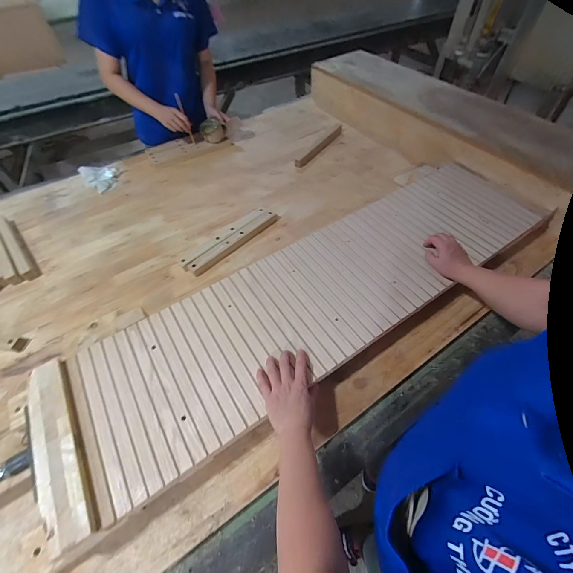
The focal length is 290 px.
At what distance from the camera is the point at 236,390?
1.749ft

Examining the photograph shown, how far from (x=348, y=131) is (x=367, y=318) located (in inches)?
36.49

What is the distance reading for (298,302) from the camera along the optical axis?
64.7 cm

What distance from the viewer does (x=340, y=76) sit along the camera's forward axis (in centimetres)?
128.9

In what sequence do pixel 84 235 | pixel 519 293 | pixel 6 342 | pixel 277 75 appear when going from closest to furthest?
1. pixel 519 293
2. pixel 6 342
3. pixel 84 235
4. pixel 277 75

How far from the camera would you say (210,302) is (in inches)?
25.57

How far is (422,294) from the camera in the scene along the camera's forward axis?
645 millimetres

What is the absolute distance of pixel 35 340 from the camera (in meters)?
0.679

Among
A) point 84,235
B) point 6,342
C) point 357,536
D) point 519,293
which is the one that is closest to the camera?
point 519,293

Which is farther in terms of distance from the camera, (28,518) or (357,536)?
(357,536)

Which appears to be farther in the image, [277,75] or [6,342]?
[277,75]

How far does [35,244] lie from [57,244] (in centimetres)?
7.4

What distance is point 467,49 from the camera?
1.336 meters

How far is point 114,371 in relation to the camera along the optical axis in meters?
0.560

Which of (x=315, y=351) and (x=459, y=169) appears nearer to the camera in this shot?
(x=315, y=351)

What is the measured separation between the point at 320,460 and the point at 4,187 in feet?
7.814

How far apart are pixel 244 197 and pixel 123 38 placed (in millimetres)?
721

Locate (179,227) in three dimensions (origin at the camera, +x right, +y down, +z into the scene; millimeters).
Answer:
(-335, -186, 897)

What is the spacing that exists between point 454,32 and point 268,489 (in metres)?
2.003

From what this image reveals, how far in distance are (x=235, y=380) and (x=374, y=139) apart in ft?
3.522

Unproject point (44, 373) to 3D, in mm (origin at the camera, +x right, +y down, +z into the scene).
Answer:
(-458, 165, 543)

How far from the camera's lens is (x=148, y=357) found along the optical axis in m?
0.577

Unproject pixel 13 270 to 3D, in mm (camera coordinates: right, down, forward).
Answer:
(-722, -42, 760)
